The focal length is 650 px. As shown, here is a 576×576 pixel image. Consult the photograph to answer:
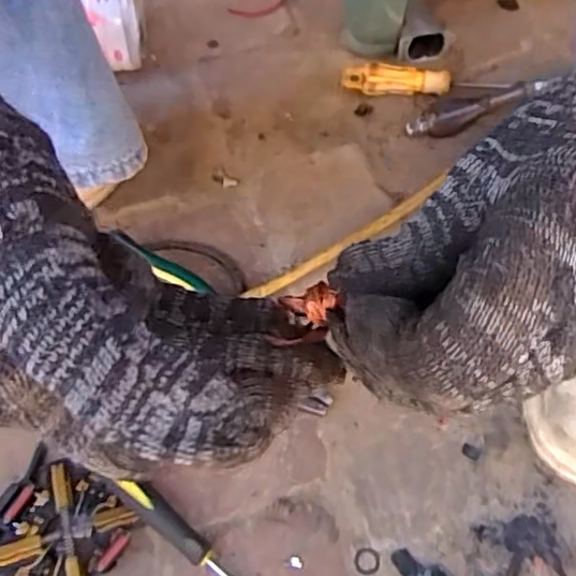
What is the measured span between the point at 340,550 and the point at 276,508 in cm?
4.5

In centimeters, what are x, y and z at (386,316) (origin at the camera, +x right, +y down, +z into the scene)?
(2.7, 0.8, 18.0)

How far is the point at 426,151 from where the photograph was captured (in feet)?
1.813

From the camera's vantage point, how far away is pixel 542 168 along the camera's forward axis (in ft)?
0.556

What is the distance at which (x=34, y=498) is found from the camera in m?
0.400

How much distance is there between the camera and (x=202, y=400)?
0.520 feet

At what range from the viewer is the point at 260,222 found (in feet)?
1.691

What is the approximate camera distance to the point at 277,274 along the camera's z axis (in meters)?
0.488

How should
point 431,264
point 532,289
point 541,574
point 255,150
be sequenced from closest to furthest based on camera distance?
point 532,289 → point 431,264 → point 541,574 → point 255,150

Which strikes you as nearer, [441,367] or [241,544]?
[441,367]

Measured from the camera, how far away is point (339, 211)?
514 millimetres

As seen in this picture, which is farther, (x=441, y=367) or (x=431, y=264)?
(x=431, y=264)

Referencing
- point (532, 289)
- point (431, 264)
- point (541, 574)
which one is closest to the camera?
point (532, 289)

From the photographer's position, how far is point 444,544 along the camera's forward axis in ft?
1.270

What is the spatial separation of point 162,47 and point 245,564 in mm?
470

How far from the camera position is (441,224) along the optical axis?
0.652 ft

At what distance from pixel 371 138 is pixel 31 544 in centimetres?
39.3

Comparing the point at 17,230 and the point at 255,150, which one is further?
the point at 255,150

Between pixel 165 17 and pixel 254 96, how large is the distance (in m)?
0.148

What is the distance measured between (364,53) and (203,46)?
0.514 ft

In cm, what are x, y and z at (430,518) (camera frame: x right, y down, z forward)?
(8.6, 13.8, 39.6)

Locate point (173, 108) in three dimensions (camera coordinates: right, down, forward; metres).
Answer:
(-0.102, -0.160, 0.582)

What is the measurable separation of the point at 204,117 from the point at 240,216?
0.117 m
